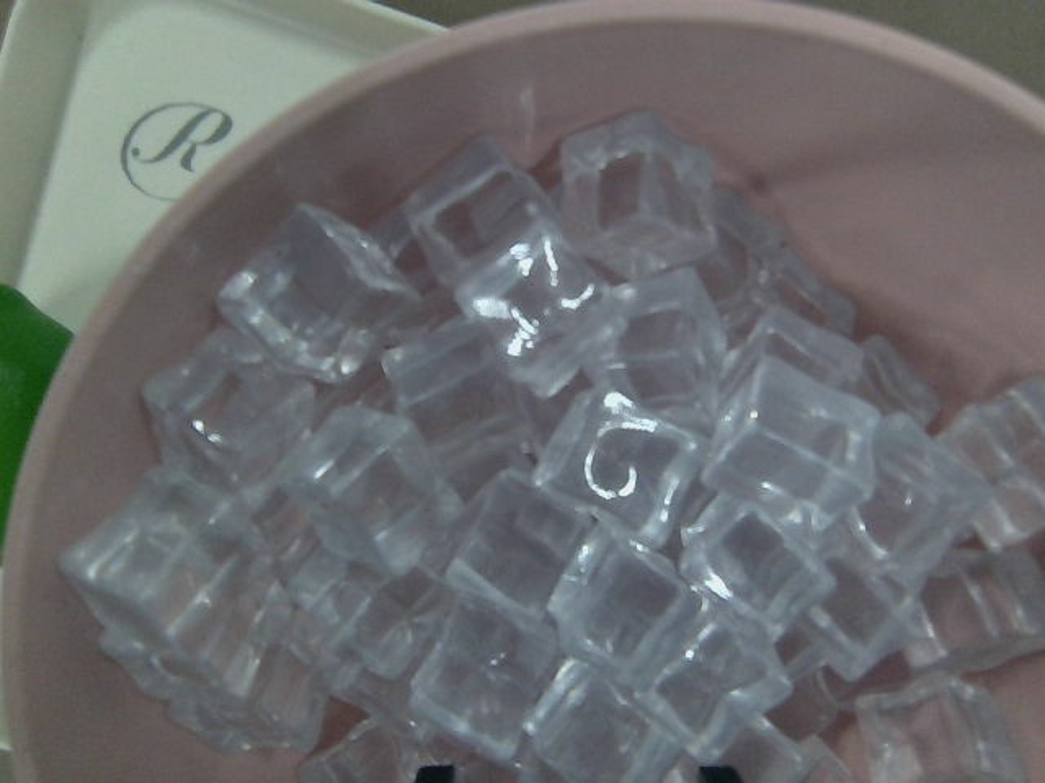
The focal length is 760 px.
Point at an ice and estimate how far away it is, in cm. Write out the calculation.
Pixel: (317, 294)
Edges: (267, 352), (371, 239)
Apparent size = sqrt((371 - 267)^2 + (352 - 239)^2) = 154 px
True size: about 2.7 cm
Distance from the camera = focal length * true size / apparent size = 760 * 2.7 / 154 = 13.3 cm
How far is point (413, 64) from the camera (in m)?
0.106
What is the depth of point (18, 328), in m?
0.175
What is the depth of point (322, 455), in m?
0.141
